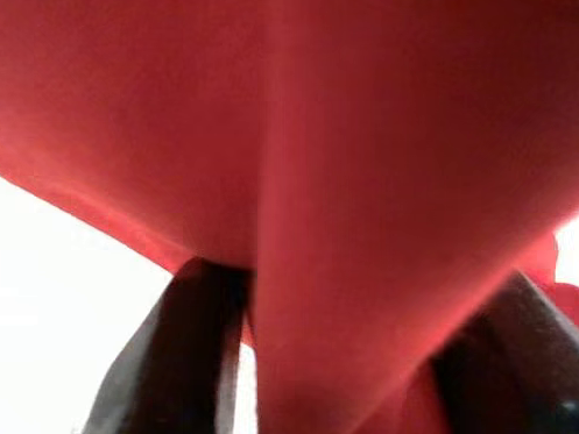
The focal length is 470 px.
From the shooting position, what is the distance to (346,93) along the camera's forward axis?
0.205ft

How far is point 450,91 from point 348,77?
0.042ft

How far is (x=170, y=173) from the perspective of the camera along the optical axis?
0.210 feet

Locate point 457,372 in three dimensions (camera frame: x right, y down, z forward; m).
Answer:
(0.025, 0.023, 0.070)

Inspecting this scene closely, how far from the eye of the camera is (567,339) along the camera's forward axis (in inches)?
2.47

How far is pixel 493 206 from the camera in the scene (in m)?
0.063

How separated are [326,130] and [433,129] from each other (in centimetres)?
1.4

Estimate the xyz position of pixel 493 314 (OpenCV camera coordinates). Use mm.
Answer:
(28, 14, 65)

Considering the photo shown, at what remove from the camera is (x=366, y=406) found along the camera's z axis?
0.064 metres

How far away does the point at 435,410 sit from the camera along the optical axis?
7.1cm

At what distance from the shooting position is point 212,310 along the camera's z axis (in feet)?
0.209

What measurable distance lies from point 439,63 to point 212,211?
36 millimetres

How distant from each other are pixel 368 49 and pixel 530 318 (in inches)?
1.67

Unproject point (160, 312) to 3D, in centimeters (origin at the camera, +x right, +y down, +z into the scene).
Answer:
(-1.8, 1.3, 6.3)

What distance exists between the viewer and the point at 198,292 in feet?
0.215

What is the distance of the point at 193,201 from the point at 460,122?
0.123 ft

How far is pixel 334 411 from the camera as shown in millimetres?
64
